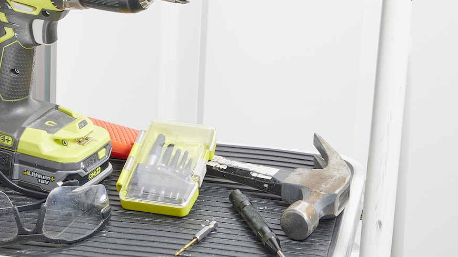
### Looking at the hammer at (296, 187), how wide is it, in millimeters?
~127 mm

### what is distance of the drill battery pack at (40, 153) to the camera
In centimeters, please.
~81.5 cm

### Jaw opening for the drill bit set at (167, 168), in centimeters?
~7.5 cm

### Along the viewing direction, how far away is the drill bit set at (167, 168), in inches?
~32.9 in

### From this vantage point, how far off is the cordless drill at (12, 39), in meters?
~0.839 m

